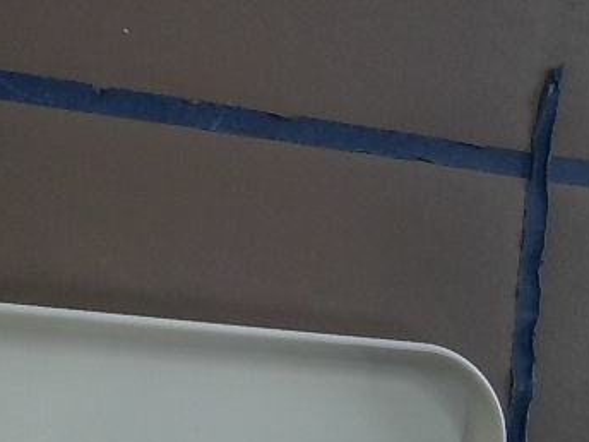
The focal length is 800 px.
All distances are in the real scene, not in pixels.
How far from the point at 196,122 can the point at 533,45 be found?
135 millimetres

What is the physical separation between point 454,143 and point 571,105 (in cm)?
5.1

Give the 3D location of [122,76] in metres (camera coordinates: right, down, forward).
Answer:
(-0.059, -0.050, 0.276)

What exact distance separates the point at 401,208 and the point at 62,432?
0.474 feet

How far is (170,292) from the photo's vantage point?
272mm

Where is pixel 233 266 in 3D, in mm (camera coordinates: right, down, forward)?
(-21, 16, 279)

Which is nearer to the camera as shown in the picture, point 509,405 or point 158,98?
point 158,98

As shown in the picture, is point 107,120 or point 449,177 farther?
point 449,177

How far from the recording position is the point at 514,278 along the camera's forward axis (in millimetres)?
307

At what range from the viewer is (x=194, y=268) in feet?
0.904

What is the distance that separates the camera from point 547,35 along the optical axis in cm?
32.0

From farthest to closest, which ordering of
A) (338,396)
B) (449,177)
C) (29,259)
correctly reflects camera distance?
(449,177), (338,396), (29,259)

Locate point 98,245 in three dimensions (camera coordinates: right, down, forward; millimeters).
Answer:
(-67, 8, 268)

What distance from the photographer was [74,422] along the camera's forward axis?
258 mm

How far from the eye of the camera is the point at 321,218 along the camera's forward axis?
0.950 ft

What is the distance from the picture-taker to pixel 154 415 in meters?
0.265

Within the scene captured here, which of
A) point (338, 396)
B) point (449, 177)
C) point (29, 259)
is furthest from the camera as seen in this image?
point (449, 177)

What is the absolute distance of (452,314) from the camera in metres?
0.299

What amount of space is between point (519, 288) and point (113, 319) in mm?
153

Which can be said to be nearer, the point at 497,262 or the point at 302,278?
the point at 302,278

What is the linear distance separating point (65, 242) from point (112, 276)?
0.019 meters

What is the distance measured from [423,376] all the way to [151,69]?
0.478 ft

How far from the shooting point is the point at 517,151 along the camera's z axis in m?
0.312
